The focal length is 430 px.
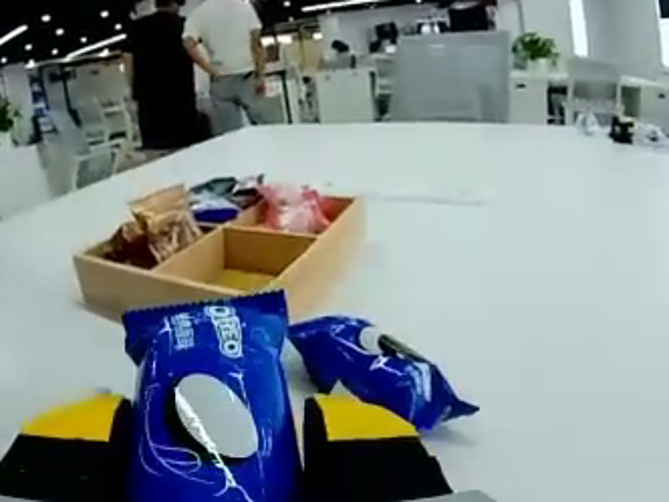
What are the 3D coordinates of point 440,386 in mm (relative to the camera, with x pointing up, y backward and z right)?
(-68, -206, 57)

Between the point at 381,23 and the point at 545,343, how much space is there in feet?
20.48

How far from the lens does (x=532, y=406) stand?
221mm

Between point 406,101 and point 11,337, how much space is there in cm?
139.3

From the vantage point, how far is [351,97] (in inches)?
213.74

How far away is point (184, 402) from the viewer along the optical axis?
0.296 feet

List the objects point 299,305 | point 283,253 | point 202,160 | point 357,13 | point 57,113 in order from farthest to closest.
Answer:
point 357,13, point 57,113, point 202,160, point 283,253, point 299,305

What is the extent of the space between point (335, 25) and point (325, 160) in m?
5.35

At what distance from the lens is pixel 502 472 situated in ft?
0.60

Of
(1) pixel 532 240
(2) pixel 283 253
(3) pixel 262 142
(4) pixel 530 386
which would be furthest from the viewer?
(3) pixel 262 142

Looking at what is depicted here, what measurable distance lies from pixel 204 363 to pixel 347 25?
245.19 inches

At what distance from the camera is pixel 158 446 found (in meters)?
0.08

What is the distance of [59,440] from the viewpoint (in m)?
0.07

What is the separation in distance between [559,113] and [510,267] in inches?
131.17

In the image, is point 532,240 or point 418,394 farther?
point 532,240

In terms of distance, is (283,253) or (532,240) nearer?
(283,253)

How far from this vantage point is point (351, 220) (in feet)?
1.33

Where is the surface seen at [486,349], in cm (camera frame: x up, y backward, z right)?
(-6.8, -27.5, 10.7)

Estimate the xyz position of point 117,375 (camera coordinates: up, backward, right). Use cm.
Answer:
(-9.2, -25.9, -14.5)

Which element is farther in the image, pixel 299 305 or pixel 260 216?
pixel 260 216

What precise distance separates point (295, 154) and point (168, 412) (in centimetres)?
80.7

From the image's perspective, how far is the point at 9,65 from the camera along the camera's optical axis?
156.58 inches

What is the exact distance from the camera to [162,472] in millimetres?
73
